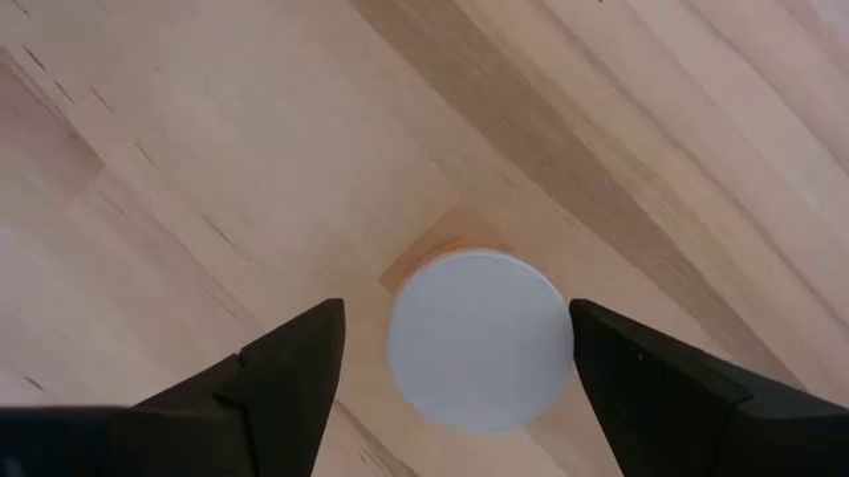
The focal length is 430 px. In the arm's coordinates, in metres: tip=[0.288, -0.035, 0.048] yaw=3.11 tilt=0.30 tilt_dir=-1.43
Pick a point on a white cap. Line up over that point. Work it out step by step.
White cap: at (480, 341)
Going straight down, the gripper lands at: (463, 312)
Gap right in the picture ≈ 0.003 m
Gap up in the picture ≈ -0.006 m
Picture right, in the arm's axes = (cos(yaw), sin(yaw)) = (cos(3.11), sin(3.11)) = (-1.000, 0.032)
Picture up, in the arm's axes = (-sin(yaw), cos(yaw)) = (-0.032, -1.000)
Move = gap right × picture right + gap up × picture up = 0.003 × (-1.000, 0.032) + (-0.006) × (-0.032, -1.000) = (-0.003, 0.006) m
Goal = tip + move = (0.288, -0.035) + (-0.003, 0.006) = (0.285, -0.029) m
Distance to move = √((-0.003)² + 0.006²) = 0.007 m
Lined up to begin with (within 0.02 m)? 0.007 < 0.02, so yes
